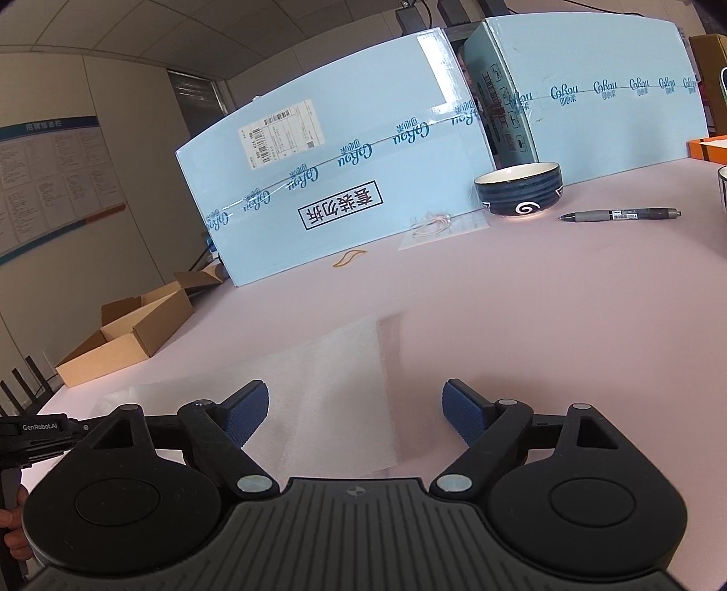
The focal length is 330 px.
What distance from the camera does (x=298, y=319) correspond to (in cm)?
33.8

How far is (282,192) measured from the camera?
49.9cm

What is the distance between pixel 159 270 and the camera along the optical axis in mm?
2085

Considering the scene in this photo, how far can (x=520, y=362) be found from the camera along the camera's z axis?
161mm

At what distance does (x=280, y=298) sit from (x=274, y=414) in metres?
0.242

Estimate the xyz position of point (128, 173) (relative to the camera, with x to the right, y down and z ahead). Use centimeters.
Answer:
(-160.0, -93.3, 190.2)

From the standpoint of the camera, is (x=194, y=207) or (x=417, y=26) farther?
(x=194, y=207)

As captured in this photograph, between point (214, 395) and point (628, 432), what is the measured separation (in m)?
0.268

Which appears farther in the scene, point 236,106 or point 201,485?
point 236,106

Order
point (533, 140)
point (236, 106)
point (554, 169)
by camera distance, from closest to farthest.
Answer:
point (554, 169) → point (533, 140) → point (236, 106)

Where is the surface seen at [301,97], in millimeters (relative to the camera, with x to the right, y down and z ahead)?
(-75, -300, 425)

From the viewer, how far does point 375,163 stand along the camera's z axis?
1.496 feet

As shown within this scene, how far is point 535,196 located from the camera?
32.1 centimetres

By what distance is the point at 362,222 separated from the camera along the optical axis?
1.639 ft

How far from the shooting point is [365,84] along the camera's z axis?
0.402 m

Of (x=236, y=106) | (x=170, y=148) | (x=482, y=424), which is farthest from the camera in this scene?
(x=236, y=106)

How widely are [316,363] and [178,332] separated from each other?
344 millimetres

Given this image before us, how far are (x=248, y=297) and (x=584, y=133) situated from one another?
1.892ft

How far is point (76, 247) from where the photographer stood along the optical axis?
141.5 centimetres

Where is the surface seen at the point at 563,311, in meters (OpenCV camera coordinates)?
(0.130, 0.005, 0.181)

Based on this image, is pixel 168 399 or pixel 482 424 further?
pixel 168 399

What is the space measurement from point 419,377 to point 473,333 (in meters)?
0.047

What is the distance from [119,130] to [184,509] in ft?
9.176
